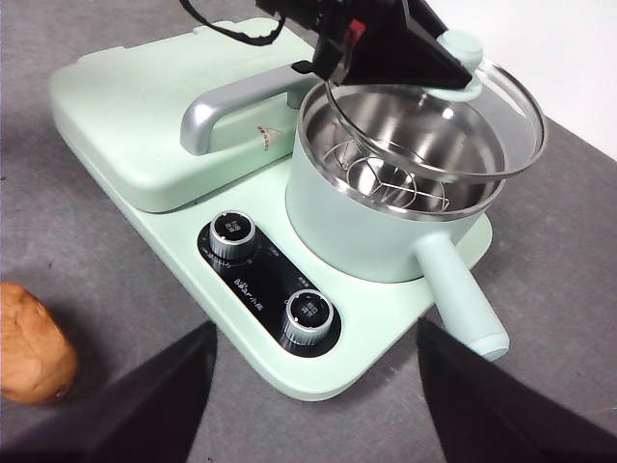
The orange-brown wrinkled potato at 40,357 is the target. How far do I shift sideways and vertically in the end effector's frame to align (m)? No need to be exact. left by 0.17 m, down by 0.10 m
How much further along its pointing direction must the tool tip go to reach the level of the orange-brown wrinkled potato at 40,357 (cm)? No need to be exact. ~12 cm
